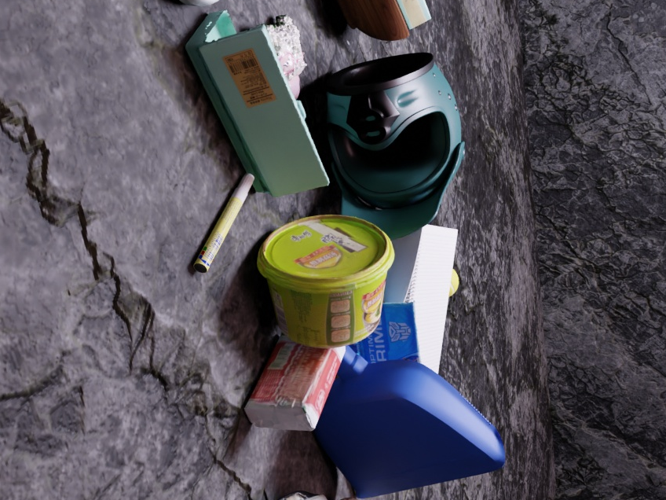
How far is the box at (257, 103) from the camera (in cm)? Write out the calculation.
Edges: (212, 12), (297, 193)
Real size ≈ 20.0 cm
Size in pixels = √((297 - 212)² + (193 - 12)²) = 200 px
Focal length ≈ 720 px
Distance = focal length × real size / size in pixels = 720 × 20.0 / 200 = 72.0 cm
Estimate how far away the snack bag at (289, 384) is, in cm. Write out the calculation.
Edges: (248, 419), (345, 347)
Real size ≈ 13.0 cm
Size in pixels = √((345 - 248)² + (419 - 347)²) = 121 px
Distance = focal length × real size / size in pixels = 720 × 13.0 / 121 = 77.4 cm
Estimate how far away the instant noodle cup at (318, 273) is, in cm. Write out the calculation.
Edges: (257, 260), (394, 260)
Real size ≈ 14.9 cm
Size in pixels = 394 - 257 = 137 px
Distance = focal length × real size / size in pixels = 720 × 14.9 / 137 = 78.3 cm
